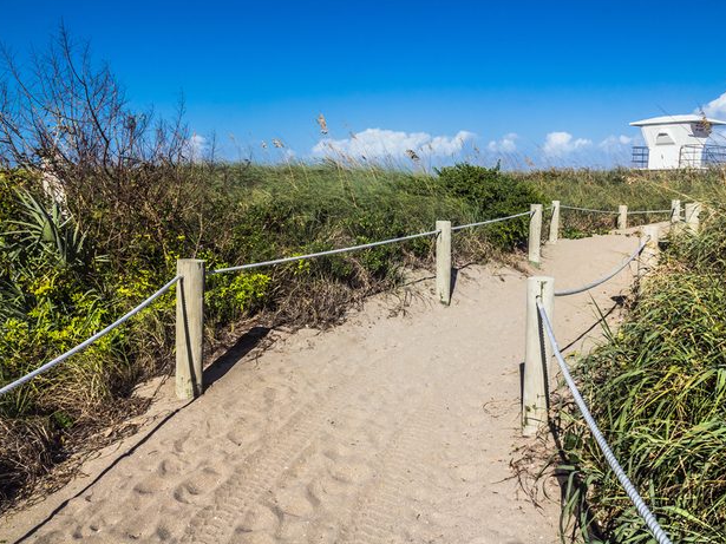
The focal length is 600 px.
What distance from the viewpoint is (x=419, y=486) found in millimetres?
3678

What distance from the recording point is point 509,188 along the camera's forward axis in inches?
428

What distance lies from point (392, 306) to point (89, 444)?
3806 millimetres

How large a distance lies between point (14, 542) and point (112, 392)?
5.13 ft

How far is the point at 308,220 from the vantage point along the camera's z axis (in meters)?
8.04

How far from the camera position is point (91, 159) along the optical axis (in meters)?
6.19

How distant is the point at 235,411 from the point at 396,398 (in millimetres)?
1308

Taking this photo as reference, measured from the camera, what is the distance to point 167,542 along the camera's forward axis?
3157mm

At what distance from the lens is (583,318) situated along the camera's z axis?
7180 millimetres

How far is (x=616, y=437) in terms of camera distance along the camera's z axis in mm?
3222

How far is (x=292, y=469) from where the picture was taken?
3.84m

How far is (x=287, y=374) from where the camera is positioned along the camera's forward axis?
5200mm

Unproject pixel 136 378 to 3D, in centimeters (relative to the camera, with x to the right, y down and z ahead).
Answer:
(-181, 85, 491)

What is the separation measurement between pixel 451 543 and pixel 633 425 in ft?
3.70

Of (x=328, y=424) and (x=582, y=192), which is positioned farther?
(x=582, y=192)

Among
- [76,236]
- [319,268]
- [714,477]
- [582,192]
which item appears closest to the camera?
[714,477]

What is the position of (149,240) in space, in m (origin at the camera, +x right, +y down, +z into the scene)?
(-2.08, -0.31, 5.95)

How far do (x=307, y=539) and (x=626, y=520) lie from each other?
1.59m

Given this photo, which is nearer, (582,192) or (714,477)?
(714,477)

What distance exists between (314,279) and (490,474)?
3.55 m

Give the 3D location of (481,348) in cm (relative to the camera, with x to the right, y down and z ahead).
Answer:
(122, 79, 622)

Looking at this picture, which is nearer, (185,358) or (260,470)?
(260,470)

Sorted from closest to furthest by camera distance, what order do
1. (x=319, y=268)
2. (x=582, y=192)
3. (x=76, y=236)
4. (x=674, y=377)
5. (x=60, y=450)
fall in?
1. (x=674, y=377)
2. (x=60, y=450)
3. (x=76, y=236)
4. (x=319, y=268)
5. (x=582, y=192)
